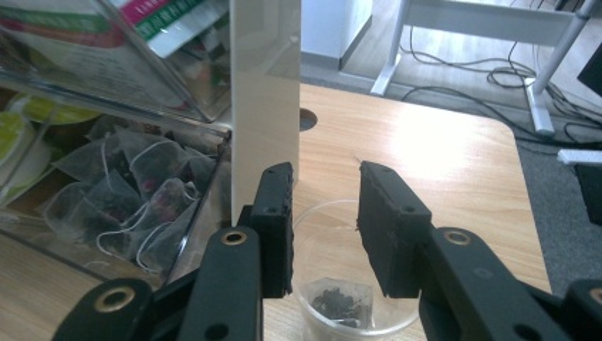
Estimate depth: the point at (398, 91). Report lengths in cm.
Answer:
It's 159cm away.
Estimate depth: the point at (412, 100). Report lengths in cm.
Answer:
It's 153cm away.
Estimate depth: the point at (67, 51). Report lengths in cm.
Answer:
It's 12cm away.
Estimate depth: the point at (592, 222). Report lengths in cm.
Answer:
It's 103cm away.
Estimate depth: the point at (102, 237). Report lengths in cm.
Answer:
It's 19cm away.
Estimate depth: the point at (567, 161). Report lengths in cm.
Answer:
It's 122cm away.
